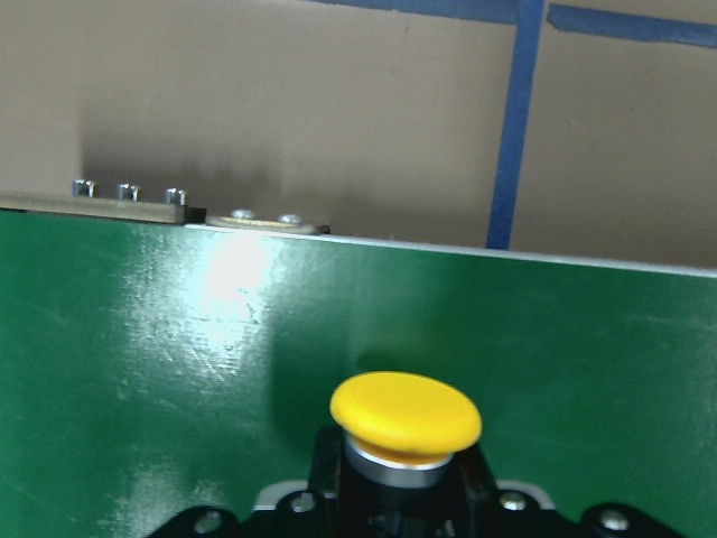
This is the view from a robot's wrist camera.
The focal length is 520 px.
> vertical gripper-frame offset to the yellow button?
2.2 centimeters up
